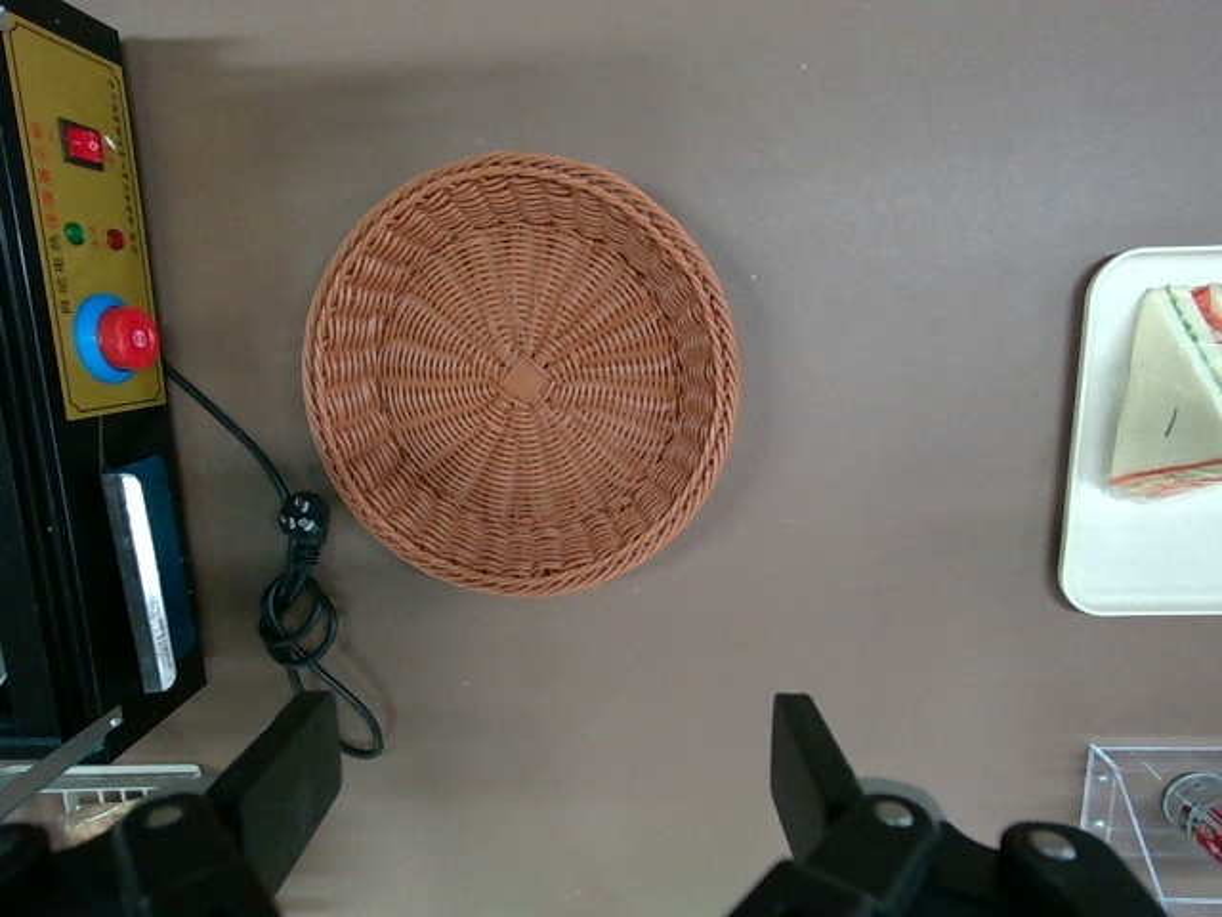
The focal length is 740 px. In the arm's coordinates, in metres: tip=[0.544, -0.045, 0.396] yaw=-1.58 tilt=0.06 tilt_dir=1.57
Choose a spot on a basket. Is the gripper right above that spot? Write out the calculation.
Basket: pixel (520, 375)
Where the gripper would land: (627, 454)
Offset right in the picture ≈ -0.076 m
Offset up in the picture ≈ 0.057 m
Picture right, in the arm's axes = (cos(yaw), sin(yaw)) = (cos(-1.58), sin(-1.58)) = (-0.009, -1.000)
Picture up, in the arm's axes = (-sin(yaw), cos(yaw)) = (1.000, -0.009)
Move = offset right · picture right + offset up · picture up = -0.076 · (-0.009, -1.000) + 0.057 · (1.000, -0.009) = (0.058, 0.075) m
Goal = tip + move = (0.544, -0.045) + (0.058, 0.075) = (0.602, 0.030) m
Length of the move = √(0.058² + 0.075²) = 0.095 m
Lined up (within 0.02 m)? 0.095 ≥ 0.02, so no
